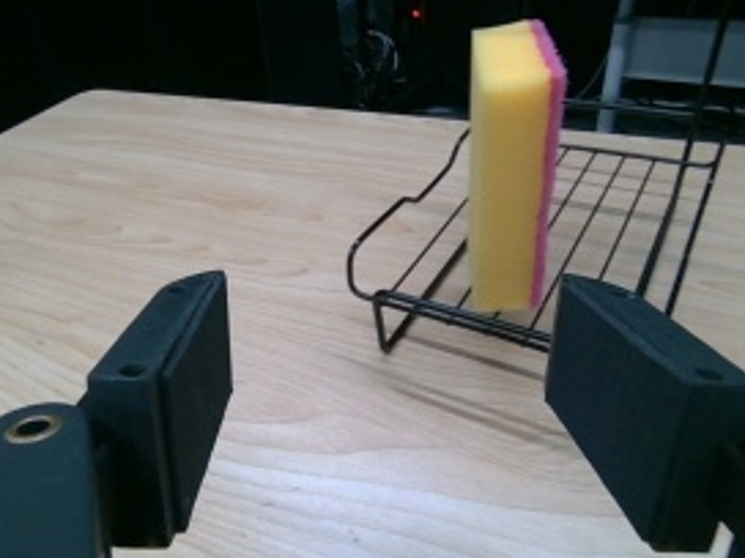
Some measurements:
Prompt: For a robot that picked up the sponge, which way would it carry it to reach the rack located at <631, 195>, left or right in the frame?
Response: right

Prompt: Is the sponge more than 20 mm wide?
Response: yes

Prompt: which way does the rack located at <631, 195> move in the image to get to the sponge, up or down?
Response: up

